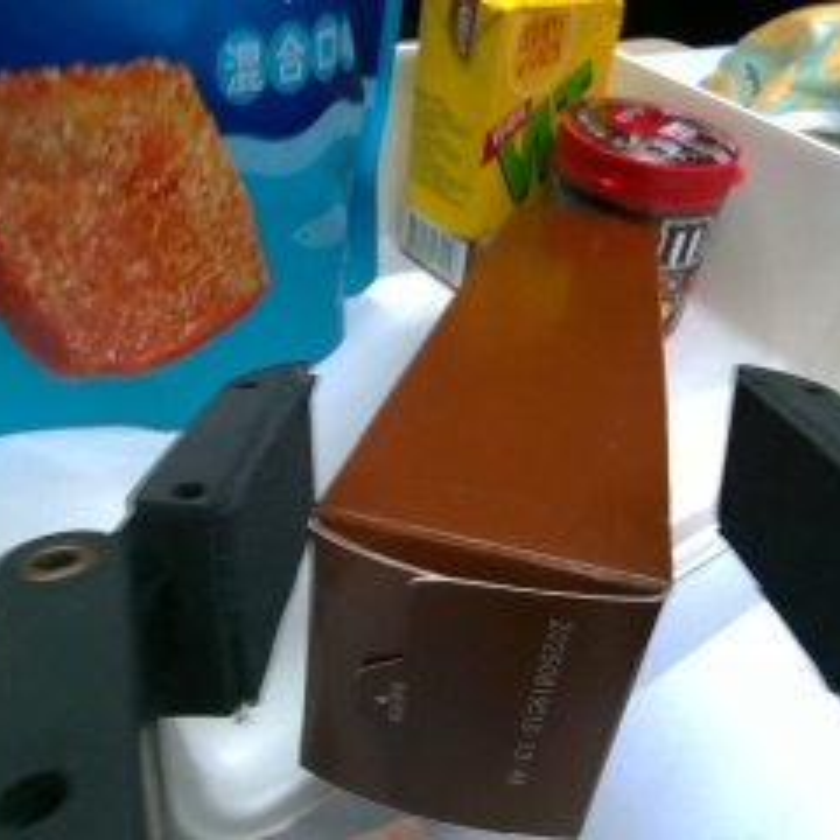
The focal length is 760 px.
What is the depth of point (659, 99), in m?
0.31
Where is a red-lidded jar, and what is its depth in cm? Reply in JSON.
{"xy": [659, 166], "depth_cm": 24.7}
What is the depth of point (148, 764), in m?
0.05
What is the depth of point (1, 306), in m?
0.19
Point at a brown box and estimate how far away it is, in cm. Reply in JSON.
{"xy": [519, 526], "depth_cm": 8.6}
